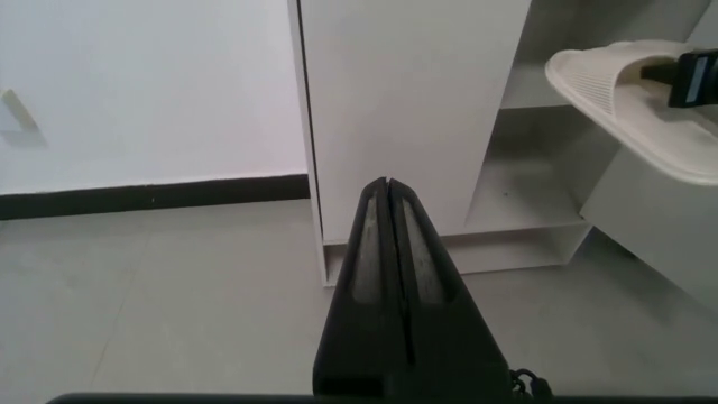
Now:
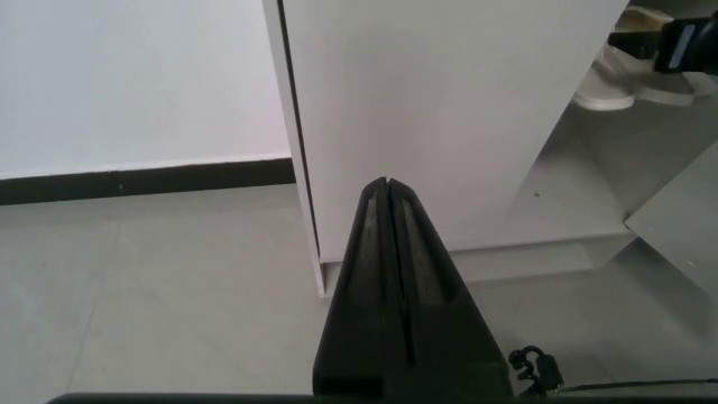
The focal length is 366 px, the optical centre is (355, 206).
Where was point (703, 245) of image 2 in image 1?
[635, 220]
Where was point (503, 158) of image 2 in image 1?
[465, 147]
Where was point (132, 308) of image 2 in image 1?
[160, 297]
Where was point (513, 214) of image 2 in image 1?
[485, 208]
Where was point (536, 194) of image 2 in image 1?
[505, 193]
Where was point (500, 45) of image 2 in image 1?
[449, 57]
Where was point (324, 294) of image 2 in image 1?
[327, 283]
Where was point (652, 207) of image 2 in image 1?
[595, 195]
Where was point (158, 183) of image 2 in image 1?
[186, 197]
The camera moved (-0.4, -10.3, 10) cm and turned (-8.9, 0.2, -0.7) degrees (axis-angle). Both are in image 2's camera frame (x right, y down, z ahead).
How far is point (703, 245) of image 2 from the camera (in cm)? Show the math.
Same point in image 1: (635, 220)
Lens distortion: too large to triangulate
Depth by eye ≈ 42.4 cm
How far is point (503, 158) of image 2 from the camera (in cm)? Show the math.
Same point in image 1: (465, 147)
Lens distortion: small
Corrected for the turn = (465, 147) rotated by (8.9, -0.2, 0.7) degrees = (469, 88)
Disparity in y = 88 - 158 = -70 px
Pixels from centre = 88 - 206 = -118 px
Depth = (focal length * move down - pixels from centre * move ahead) / disparity = (366 * (-10.3) - (-118) * 10) / (-70) = (-3769.8 - (-1180)) / (-70) = -2589.8 / (-70) = 37.0 cm
